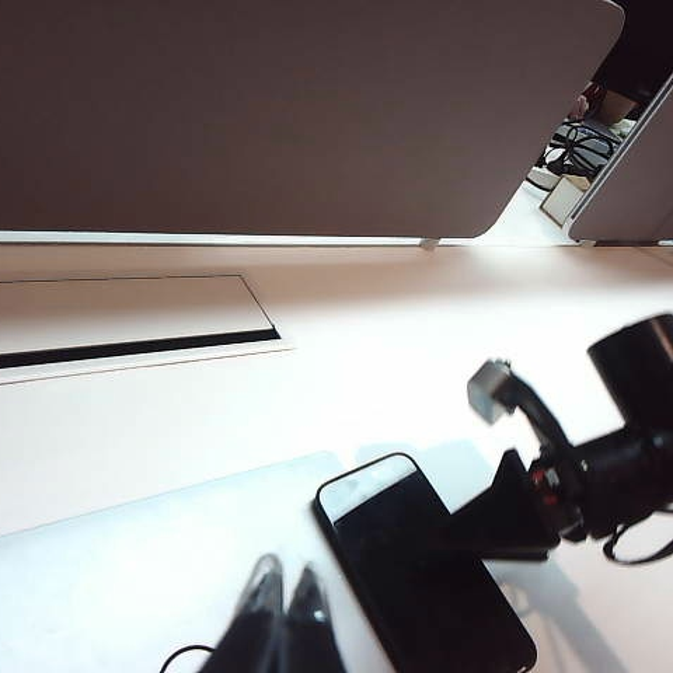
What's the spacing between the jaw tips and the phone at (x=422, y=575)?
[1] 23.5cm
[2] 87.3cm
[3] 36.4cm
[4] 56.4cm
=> 3
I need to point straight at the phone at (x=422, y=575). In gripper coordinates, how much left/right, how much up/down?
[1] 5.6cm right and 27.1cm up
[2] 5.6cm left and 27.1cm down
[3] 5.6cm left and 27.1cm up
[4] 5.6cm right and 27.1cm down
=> 4
